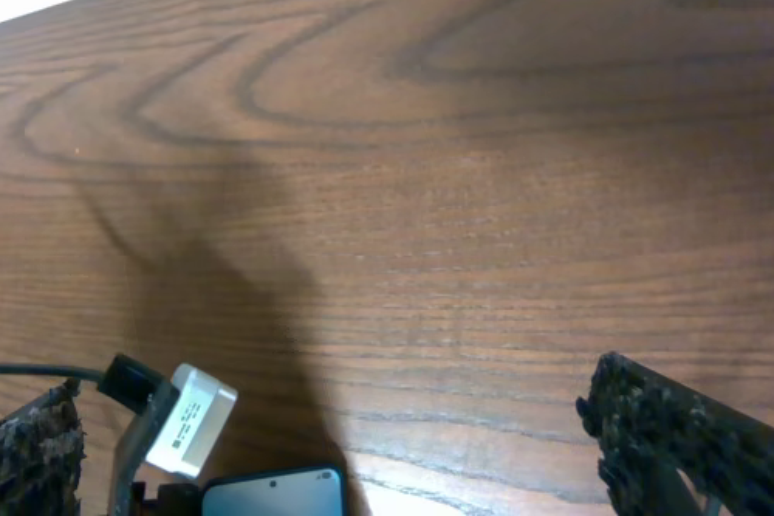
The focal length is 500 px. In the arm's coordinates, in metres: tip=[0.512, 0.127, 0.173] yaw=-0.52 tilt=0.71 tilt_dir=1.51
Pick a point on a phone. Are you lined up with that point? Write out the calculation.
Phone: at (302, 491)
Spot straight below the gripper: (442, 365)
Gap right in the image ≈ -0.072 m
Gap up in the image ≈ -0.065 m
Image right, in the arm's axes = (cos(yaw), sin(yaw)) = (cos(-0.52), sin(-0.52)) = (0.868, -0.497)
Image up, in the arm's axes = (-sin(yaw), cos(yaw)) = (0.497, 0.868)
Move = gap right × image right + gap up × image up = -0.072 × (0.868, -0.497) + (-0.065) × (0.497, 0.868) = (-0.095, -0.021) m
New position = tip + move = (0.512, 0.127) + (-0.095, -0.021) = (0.417, 0.106) m
Length of the move = √((-0.095)² + (-0.021)²) = 0.097 m
Lined up (within 0.02 m)? 0.097 ≥ 0.02, so no
